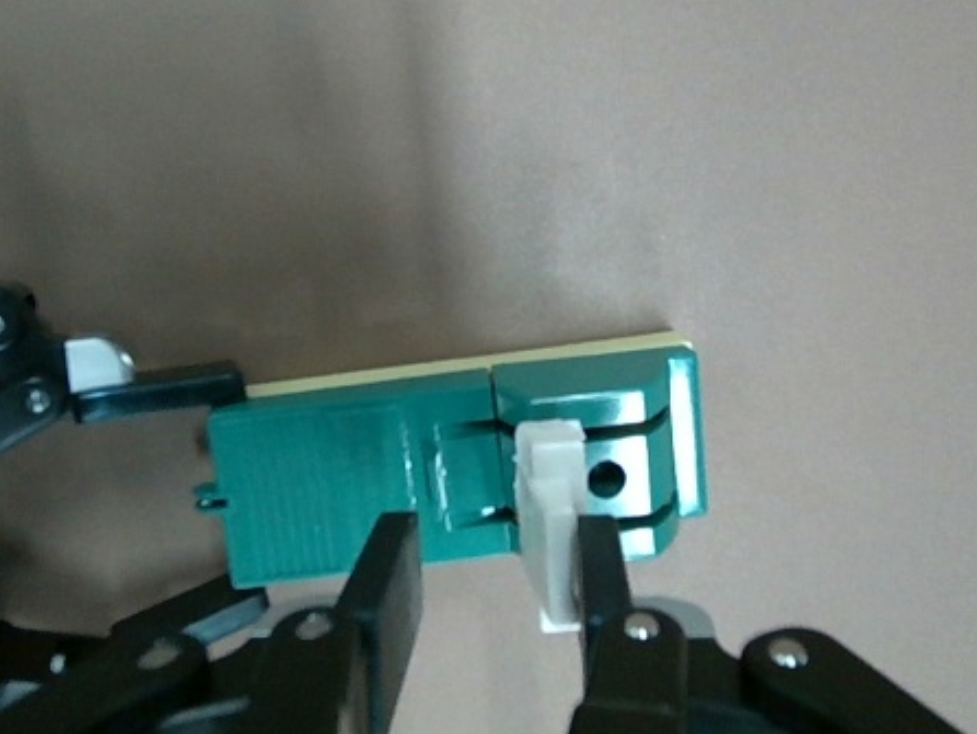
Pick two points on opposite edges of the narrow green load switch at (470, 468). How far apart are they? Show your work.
Real span ≈ 12.4 cm
Opposite edges: (198, 503), (700, 439)
Span in pixels = sqrt((700 - 198)^2 + (503 - 439)^2) = 506 px
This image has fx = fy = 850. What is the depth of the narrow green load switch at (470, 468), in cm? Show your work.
Depth = focal length * real span / span in pixels = 850 * 12.4 / 506 = 20.8 cm
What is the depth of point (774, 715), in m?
0.102
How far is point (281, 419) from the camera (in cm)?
20.1
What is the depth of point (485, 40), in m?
0.227
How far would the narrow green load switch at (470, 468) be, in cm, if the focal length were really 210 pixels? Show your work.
Depth = focal length * real span / span in pixels = 210 * 12.4 / 506 = 5.1 cm
